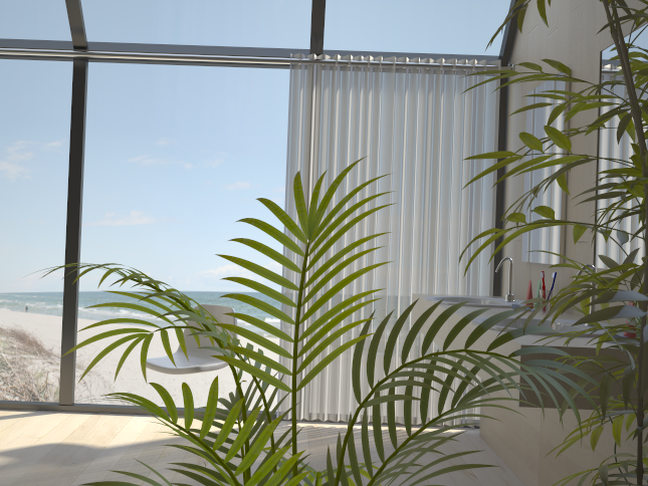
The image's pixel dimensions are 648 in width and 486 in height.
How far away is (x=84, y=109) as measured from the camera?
202 inches

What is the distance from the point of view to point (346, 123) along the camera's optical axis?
501 centimetres

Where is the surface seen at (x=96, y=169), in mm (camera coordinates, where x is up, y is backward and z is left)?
(1261, -15003, 3875)

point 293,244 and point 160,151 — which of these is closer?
point 293,244

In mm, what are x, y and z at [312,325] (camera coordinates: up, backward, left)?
(-125, -1348, 17)

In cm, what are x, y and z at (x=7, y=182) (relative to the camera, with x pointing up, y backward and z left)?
(101, -1448, 523)

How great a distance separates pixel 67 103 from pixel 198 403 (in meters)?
5.59

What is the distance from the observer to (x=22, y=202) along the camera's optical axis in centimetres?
1459

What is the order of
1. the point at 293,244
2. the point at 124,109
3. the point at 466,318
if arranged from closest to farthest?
the point at 293,244, the point at 466,318, the point at 124,109

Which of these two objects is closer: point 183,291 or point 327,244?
point 327,244

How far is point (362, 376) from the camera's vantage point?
16.7 feet

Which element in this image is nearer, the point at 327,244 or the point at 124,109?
the point at 327,244

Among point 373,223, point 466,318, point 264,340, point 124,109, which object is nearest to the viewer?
point 264,340

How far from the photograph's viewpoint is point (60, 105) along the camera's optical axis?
14799 millimetres

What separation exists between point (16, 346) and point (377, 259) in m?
11.1

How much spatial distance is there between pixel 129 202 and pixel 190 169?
47.1 inches

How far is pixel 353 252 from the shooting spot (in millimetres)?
5024

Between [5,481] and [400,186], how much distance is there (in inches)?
102

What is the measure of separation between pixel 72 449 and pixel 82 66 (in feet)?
7.23

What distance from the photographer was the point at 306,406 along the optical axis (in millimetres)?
5053

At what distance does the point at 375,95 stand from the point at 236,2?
10985mm

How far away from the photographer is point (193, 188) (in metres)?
15.3

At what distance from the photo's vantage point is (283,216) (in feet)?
3.96
